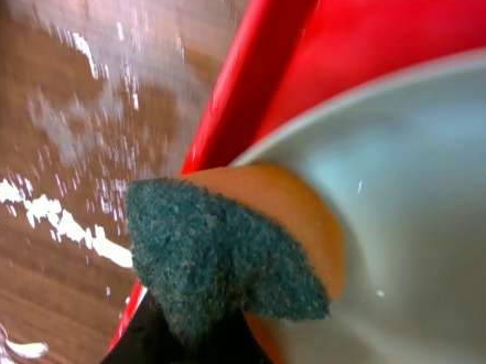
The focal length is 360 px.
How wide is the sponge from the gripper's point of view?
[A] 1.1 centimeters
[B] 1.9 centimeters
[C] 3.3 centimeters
[C]
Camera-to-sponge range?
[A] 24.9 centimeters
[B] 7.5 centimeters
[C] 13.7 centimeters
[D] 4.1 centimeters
[B]
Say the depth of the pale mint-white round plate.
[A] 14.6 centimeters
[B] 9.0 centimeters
[B]
